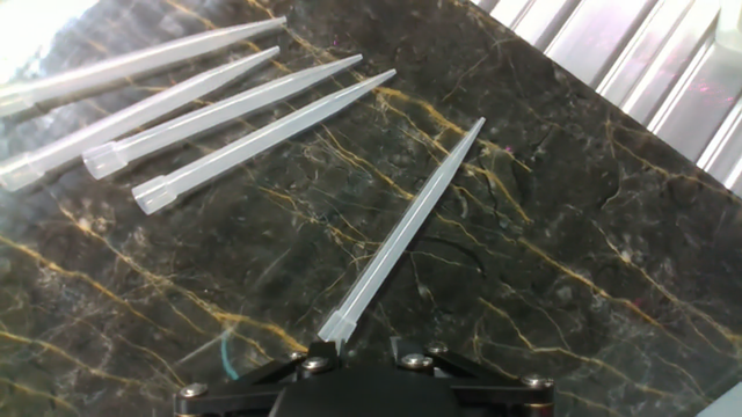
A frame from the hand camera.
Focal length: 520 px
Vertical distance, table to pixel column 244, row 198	0.0 cm
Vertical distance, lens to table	28.4 cm
